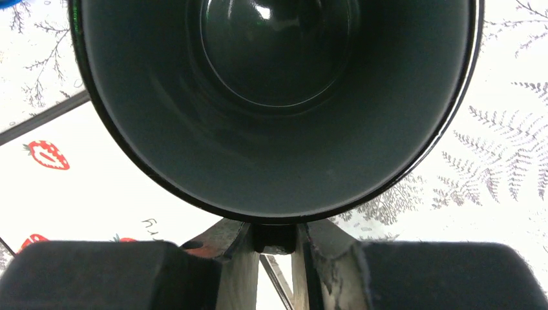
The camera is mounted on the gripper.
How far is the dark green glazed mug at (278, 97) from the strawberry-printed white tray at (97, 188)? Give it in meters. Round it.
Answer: 0.22 m
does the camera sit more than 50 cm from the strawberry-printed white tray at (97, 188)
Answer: no
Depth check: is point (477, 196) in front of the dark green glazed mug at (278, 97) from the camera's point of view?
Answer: no
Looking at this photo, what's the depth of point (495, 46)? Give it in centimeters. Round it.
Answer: The camera is 19 cm from point (495, 46).
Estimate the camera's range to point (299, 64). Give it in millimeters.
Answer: It's roughly 135 mm from the lens.
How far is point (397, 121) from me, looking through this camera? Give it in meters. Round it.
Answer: It's 0.09 m away.
